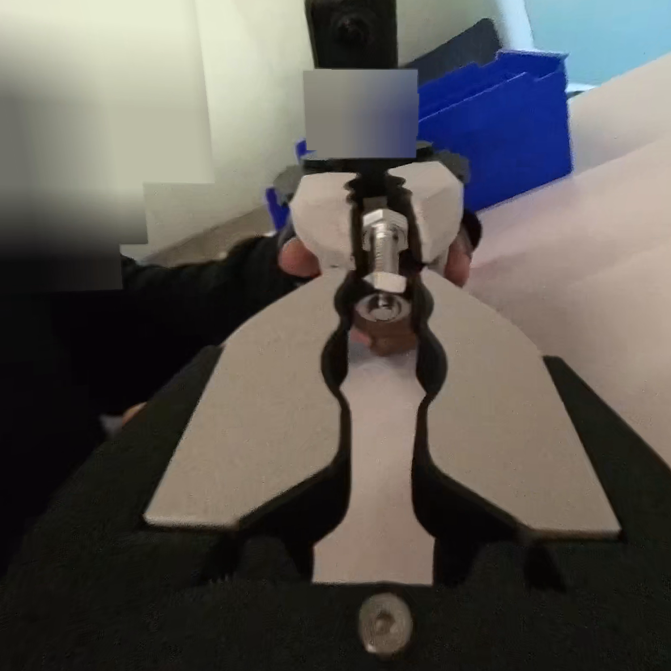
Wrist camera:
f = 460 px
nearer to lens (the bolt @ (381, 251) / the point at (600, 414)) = The point at (600, 414).
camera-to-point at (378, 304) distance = 139 millimeters.
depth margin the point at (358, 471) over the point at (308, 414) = 157 millimeters.
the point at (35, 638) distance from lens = 57 millimeters.
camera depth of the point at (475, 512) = 66 millimeters.
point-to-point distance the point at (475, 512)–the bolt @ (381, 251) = 94 millimeters.
